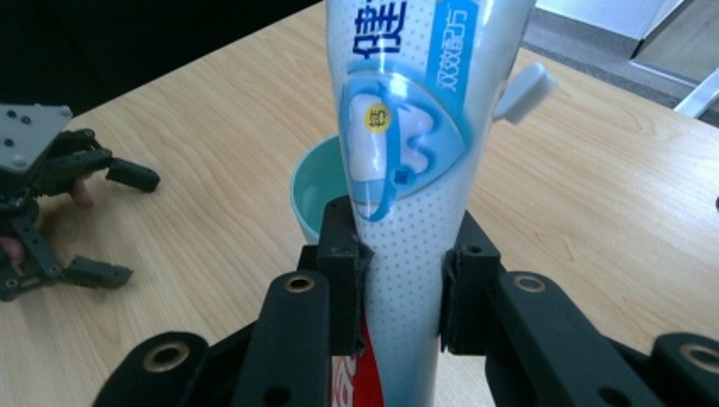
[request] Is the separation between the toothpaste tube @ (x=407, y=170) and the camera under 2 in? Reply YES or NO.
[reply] NO
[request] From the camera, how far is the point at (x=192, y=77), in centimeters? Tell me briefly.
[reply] From the viewpoint of this photo, the point at (x=192, y=77) is 45.6 cm away.
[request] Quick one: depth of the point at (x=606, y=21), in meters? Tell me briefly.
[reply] Seen from the camera, the point at (x=606, y=21) lies at a depth of 1.369 m.
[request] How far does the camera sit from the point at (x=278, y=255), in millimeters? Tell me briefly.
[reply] The point at (x=278, y=255) sits 294 mm from the camera.
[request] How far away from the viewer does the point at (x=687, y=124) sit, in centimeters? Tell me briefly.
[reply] Looking through the camera, the point at (x=687, y=124) is about 34.4 cm away.
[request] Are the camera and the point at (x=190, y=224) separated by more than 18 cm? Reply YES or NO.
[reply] YES
